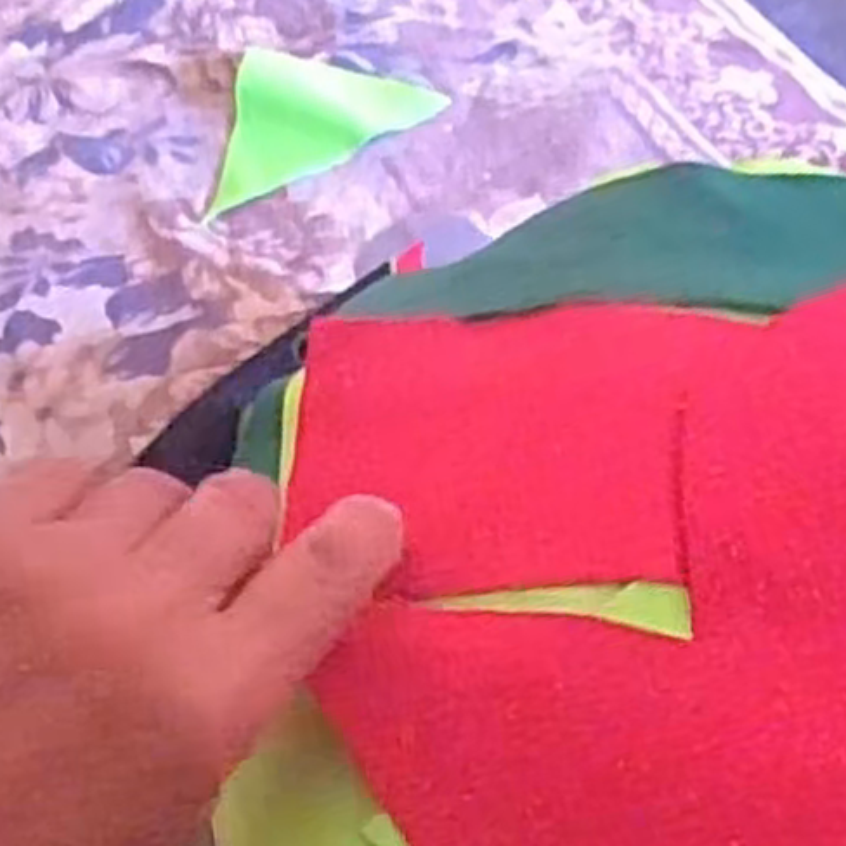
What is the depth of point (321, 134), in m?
0.899
